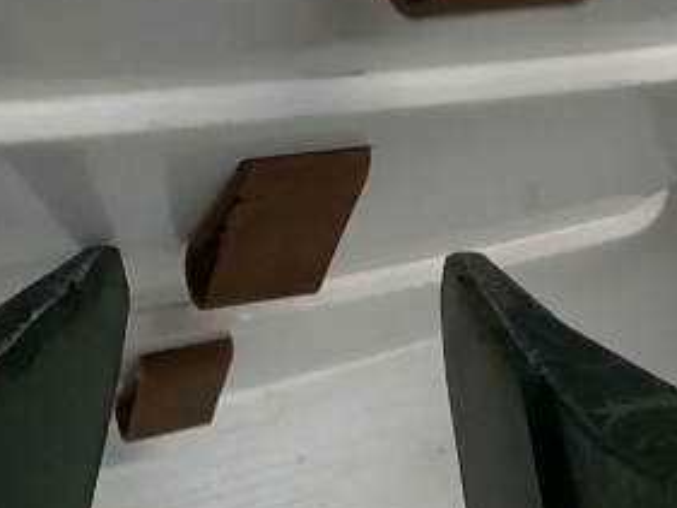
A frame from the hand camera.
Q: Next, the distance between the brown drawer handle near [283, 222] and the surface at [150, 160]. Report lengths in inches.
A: ~1.2 in
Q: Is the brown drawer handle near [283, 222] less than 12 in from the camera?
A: yep
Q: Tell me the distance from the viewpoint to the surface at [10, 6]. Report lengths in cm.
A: ~9.0 cm
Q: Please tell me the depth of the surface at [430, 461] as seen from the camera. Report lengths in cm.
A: ~28.0 cm
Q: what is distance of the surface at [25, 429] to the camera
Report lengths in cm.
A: ~10.4 cm
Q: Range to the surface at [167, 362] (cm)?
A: ~19.6 cm
